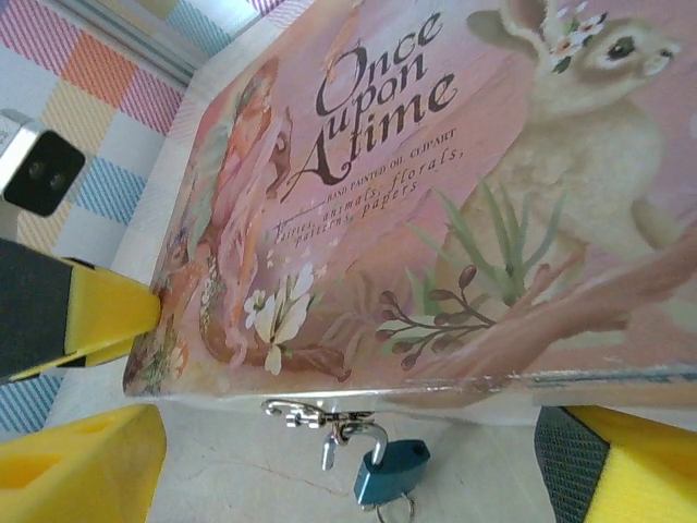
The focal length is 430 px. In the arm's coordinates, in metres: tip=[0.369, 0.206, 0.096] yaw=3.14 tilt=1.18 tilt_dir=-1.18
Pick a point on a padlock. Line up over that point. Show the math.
Padlock: at (383, 482)
Where the gripper would land: (520, 462)
Error right in the image: about -0.040 m
Error up in the image: about -0.005 m
Image right, in the arm's axes = (cos(yaw), sin(yaw)) = (cos(3.14), sin(3.14)) = (-1.000, 0.002)
Image up, in the arm's axes = (-sin(yaw), cos(yaw)) = (-0.002, -1.000)
Move = error right * image right + error up * image up = -0.040 * (-1.000, 0.002) + (-0.005) * (-0.002, -1.000) = (0.040, 0.005) m
Goal = tip + move = (0.369, 0.206) + (0.040, 0.005) = (0.409, 0.211) m
Length of the move = sqrt(0.040^2 + 0.005^2) = 0.040 m
Lined up to begin with (within 0.02 m)? 0.040 >= 0.02, so no
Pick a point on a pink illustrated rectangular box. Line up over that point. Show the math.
Pink illustrated rectangular box: at (437, 207)
Where the gripper would land: (520, 462)
Error right in the image: about 0.030 m (as if seen from straight overhead; perspective puts the point's pixel left of the landing spot)
Error up in the image: about 0.040 m
Image right, in the arm's axes = (cos(yaw), sin(yaw)) = (cos(3.14), sin(3.14)) = (-1.000, 0.002)
Image up, in the arm's axes = (-sin(yaw), cos(yaw)) = (-0.002, -1.000)
Move = error right * image right + error up * image up = 0.030 * (-1.000, 0.002) + 0.040 * (-0.002, -1.000) = (-0.030, -0.040) m
Goal = tip + move = (0.369, 0.206) + (-0.030, -0.040) = (0.339, 0.166) m
Length of the move = sqrt((-0.030)^2 + (-0.040)^2) = 0.050 m
Lined up to begin with (within 0.02 m)? 0.050 >= 0.02, so no
